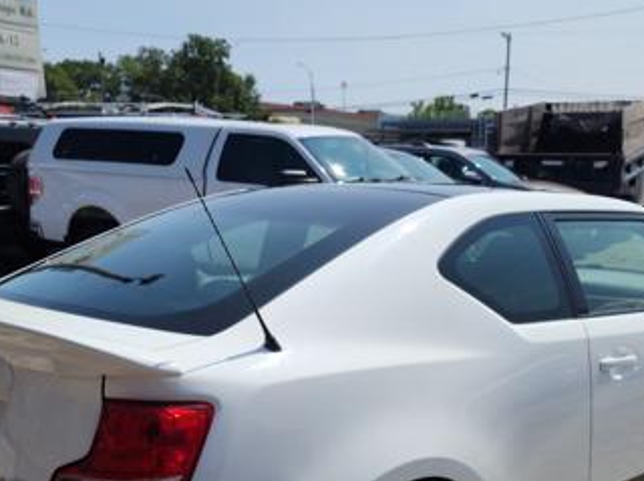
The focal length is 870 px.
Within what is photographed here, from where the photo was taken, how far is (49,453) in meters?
2.09

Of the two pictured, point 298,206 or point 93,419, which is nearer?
point 93,419

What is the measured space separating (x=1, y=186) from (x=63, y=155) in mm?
1626

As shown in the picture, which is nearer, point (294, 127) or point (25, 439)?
point (25, 439)

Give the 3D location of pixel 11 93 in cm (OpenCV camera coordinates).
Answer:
(-968, -451, 2912)

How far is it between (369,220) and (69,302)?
95 centimetres

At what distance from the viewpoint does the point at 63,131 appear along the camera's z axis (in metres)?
10.4

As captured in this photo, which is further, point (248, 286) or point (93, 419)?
point (248, 286)

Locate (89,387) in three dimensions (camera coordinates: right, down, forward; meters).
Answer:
(-0.54, 0.34, 2.06)

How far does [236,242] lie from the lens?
9.66ft

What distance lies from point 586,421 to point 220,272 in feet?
4.42

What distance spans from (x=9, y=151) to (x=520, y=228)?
9868mm

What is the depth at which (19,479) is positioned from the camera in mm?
2132

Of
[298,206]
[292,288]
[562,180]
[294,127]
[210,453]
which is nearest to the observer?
[210,453]

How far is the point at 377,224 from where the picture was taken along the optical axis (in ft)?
9.12

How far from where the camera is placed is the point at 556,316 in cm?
293

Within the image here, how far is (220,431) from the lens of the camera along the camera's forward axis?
78.7 inches

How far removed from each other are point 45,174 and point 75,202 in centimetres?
54

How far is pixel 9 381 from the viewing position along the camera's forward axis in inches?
87.7

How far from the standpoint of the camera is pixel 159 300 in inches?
99.8

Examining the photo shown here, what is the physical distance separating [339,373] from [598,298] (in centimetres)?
141

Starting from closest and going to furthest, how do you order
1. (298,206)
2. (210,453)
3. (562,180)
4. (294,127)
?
(210,453) < (298,206) < (294,127) < (562,180)

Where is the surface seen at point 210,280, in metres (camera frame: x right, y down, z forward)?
(-0.32, 0.12, 2.58)
